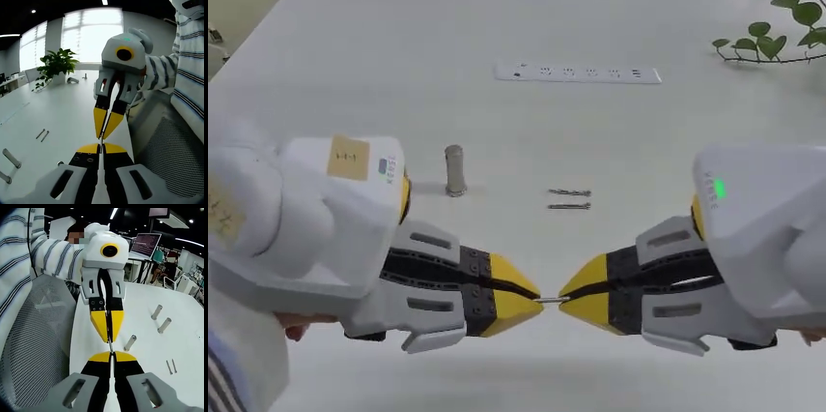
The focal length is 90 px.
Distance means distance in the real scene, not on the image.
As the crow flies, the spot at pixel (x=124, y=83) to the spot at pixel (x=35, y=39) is 383.9 cm.
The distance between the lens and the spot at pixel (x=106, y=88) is 15.1 cm.
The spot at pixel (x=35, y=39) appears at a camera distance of 203.5 cm.
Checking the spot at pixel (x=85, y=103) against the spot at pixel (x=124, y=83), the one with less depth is the spot at pixel (x=124, y=83).
